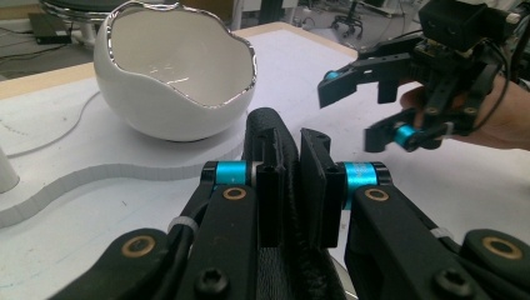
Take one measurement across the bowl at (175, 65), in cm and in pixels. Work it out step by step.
True span ≈ 12.3 cm
Edges: (94, 52), (253, 92)
Span in the image = √((253 - 94)² + (92 - 52)²) = 164 px
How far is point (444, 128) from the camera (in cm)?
18.9
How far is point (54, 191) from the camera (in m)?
0.199
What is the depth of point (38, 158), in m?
0.211
